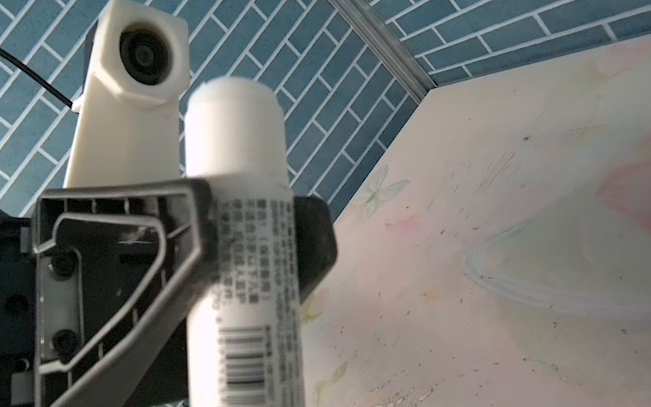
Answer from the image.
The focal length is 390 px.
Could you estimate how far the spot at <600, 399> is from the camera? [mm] Around 298 mm.
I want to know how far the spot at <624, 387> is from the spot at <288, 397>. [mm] Around 305 mm.
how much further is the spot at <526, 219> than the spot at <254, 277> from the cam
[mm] Around 364 mm.
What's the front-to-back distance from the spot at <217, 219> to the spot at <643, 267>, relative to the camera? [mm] Around 263 mm.
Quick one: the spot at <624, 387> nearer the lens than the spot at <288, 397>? No.
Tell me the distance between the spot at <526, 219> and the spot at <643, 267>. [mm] Around 110 mm.
